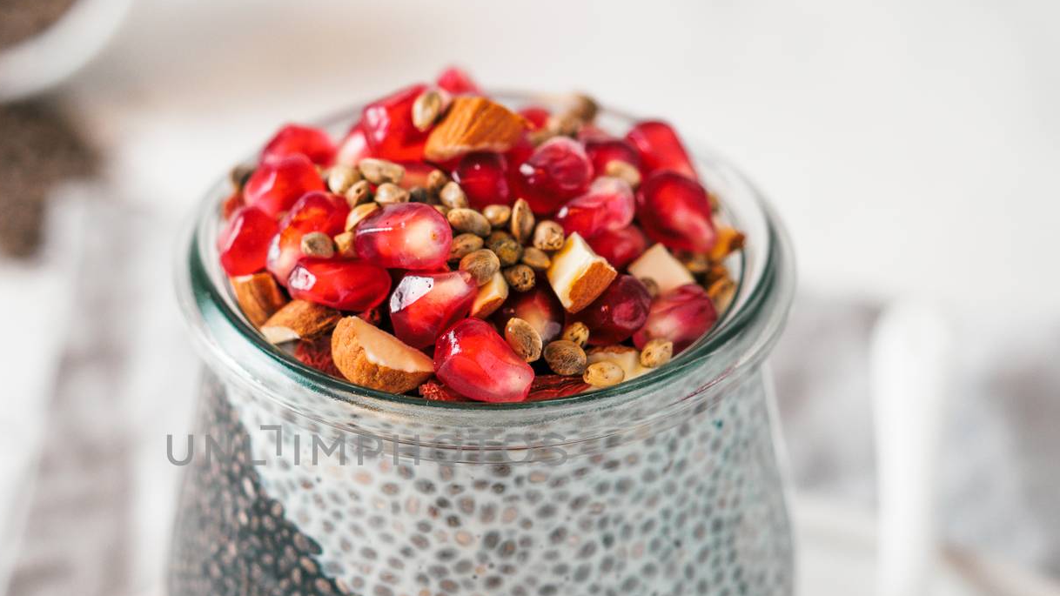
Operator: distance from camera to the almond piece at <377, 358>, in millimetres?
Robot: 230
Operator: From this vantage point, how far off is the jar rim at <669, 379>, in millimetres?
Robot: 230
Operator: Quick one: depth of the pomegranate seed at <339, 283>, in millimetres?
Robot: 235
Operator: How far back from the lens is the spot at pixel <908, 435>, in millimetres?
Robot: 326
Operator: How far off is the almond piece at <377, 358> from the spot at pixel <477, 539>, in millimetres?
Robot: 23
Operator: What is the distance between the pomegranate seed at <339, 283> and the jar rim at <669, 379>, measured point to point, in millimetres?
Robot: 37
